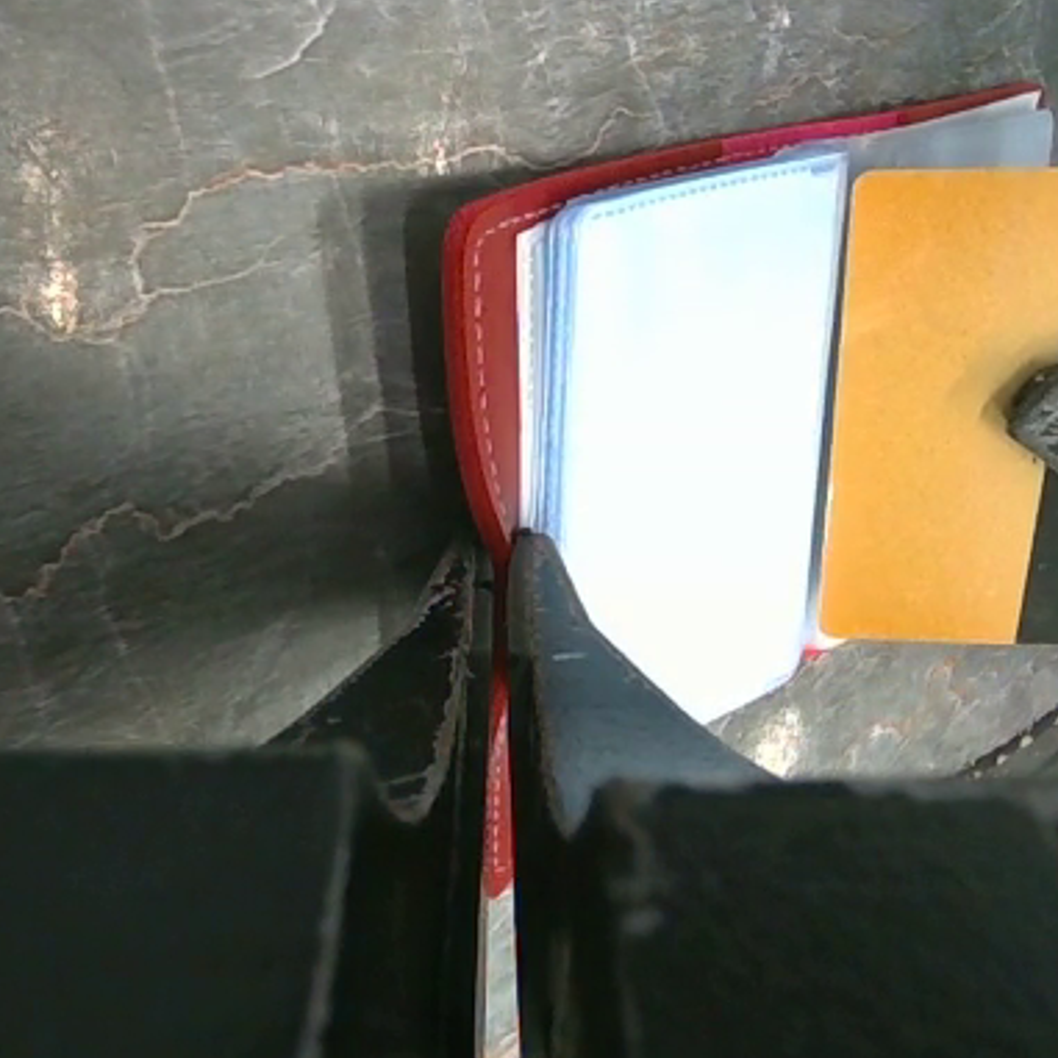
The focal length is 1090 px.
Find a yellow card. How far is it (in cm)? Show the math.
Position in the image: (973, 409)
Opposite edges: (999, 642), (1038, 172)
Size in pixels = sqrt((1038 - 999)**2 + (642 - 172)**2) = 472 px
True size ~ 8.2 cm
Depth = focal length * true size / size in pixels = 1090 * 8.2 / 472 = 18.9 cm
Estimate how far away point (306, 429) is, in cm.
13.0
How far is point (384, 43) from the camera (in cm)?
12.3
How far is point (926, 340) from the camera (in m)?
0.176
